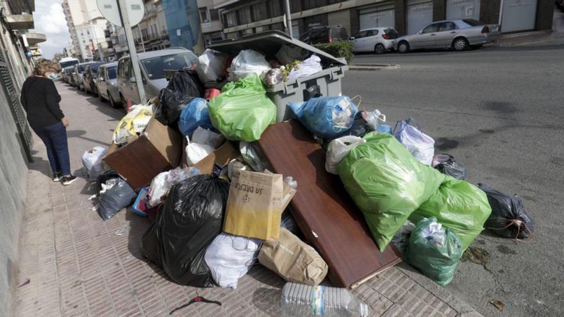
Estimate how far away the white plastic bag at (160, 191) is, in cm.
333.0
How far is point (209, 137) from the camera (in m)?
3.785
